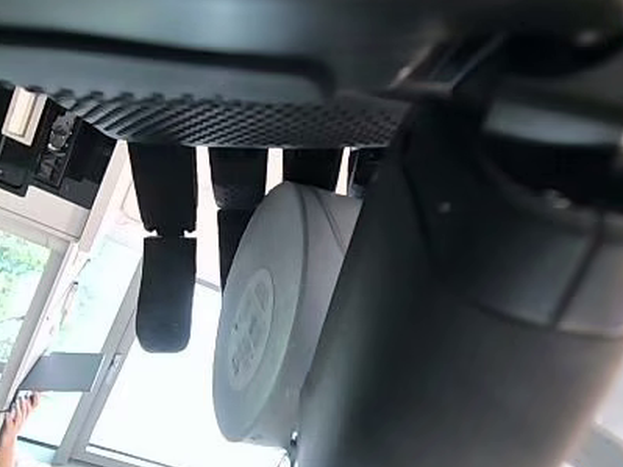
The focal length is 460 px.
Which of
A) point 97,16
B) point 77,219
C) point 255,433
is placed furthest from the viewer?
point 77,219

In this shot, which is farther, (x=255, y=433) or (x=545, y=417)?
(x=255, y=433)

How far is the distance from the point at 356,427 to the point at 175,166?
0.097 meters

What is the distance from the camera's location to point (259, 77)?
52 millimetres

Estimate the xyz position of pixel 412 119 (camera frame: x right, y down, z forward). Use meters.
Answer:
(0.012, -0.013, 0.057)

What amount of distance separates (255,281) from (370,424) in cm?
5.6

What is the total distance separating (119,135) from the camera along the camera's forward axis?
9.7 centimetres

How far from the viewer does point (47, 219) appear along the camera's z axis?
1.392 meters

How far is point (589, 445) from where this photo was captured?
0.116 m

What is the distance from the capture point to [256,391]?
90 mm

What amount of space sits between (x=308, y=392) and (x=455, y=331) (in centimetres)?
3.0

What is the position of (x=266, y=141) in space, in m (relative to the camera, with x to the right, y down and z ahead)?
(-0.009, -0.019, 0.097)

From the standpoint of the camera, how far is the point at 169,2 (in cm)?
4.4

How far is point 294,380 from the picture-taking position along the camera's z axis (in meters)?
0.084

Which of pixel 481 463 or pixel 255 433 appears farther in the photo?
pixel 255 433

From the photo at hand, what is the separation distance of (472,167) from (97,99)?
4.9 cm

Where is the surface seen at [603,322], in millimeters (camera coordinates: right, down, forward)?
(30, 9, 49)

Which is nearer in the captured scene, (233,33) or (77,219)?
(233,33)

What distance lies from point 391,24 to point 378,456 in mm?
49

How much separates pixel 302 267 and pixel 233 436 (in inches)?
1.55

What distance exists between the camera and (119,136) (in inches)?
3.83

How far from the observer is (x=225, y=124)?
0.282 feet

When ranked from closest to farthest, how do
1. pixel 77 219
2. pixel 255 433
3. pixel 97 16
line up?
pixel 97 16 < pixel 255 433 < pixel 77 219
